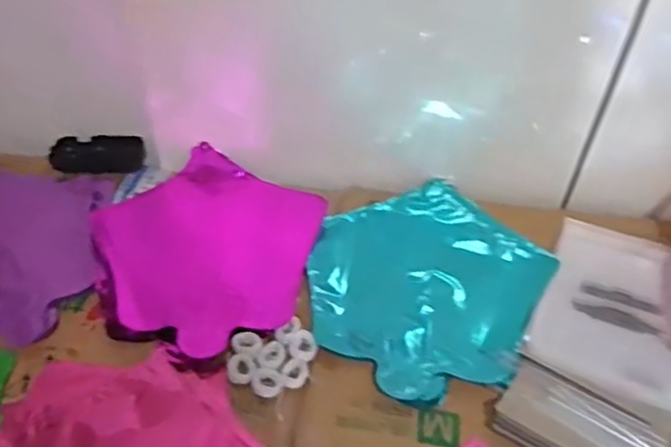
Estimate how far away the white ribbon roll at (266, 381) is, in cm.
54.7
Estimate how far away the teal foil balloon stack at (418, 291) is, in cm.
61.4
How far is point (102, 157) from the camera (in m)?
0.77
